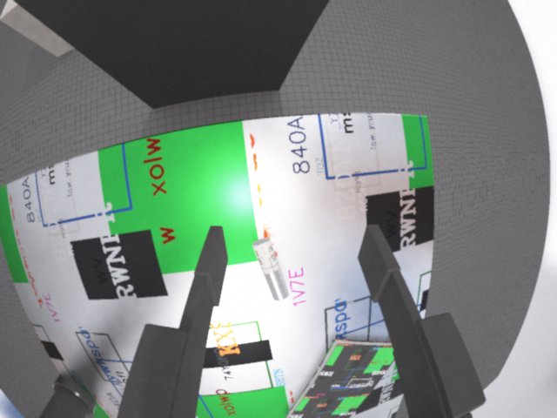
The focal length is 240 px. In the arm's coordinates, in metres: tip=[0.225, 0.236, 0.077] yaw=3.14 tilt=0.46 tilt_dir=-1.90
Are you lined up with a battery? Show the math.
Battery: pixel (271, 268)
Where the gripper would land: (268, 211)
Gap right in the image ~ 0.000 m
Gap up in the image ~ -0.053 m
Image right, in the arm's axes = (cos(yaw), sin(yaw)) = (cos(3.14), sin(3.14)) = (-1.000, 0.002)
Image up, in the arm's axes = (-sin(yaw), cos(yaw)) = (-0.002, -1.000)
Move = gap right * image right + gap up * image up = 0.000 * (-1.000, 0.002) + (-0.053) * (-0.002, -1.000) = (0.000, 0.053) m
New position = tip + move = (0.225, 0.236) + (0.000, 0.053) = (0.225, 0.289) m
Distance to move = sqrt(0.000**2 + 0.053**2) = 0.053 m
Lined up (within 0.02 m)? 0.053 >= 0.02, so no
